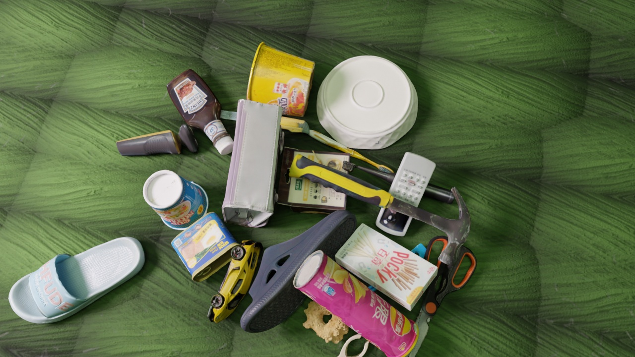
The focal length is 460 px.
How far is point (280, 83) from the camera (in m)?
0.830
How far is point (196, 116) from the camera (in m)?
0.900
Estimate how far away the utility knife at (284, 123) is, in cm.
92.4
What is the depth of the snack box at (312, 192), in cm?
85.1
